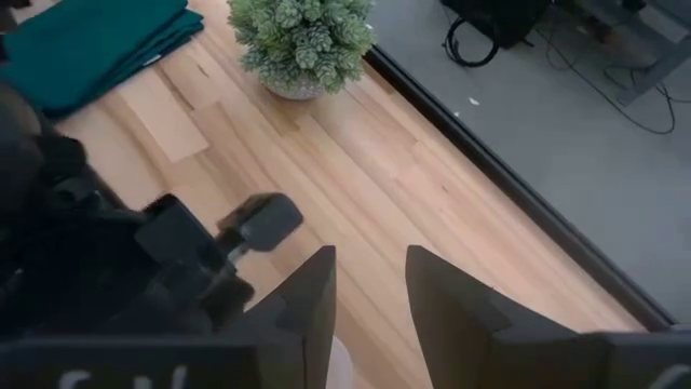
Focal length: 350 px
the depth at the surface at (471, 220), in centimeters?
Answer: That's 40.0 centimeters.
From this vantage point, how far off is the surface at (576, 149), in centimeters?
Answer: Roughly 184.7 centimeters.
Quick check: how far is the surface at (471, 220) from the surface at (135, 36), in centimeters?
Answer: That's roughly 44.1 centimeters.
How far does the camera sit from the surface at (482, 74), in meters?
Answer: 1.983 meters.
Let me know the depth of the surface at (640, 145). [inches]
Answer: The depth is 78.5 inches.
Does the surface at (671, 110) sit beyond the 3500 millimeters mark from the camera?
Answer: No
